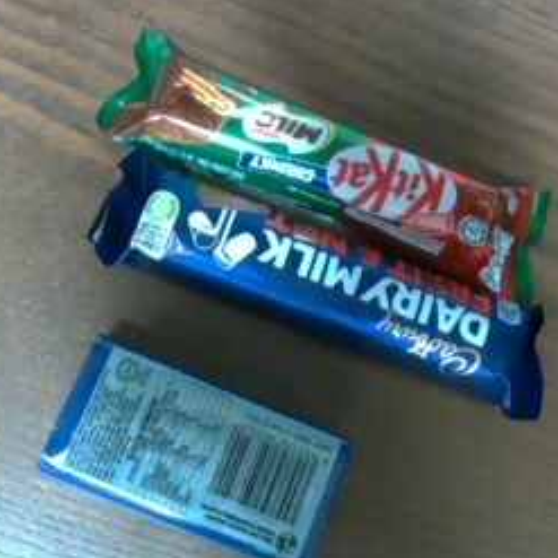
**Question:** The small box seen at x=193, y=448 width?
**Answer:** It's about 1.5 inches across.

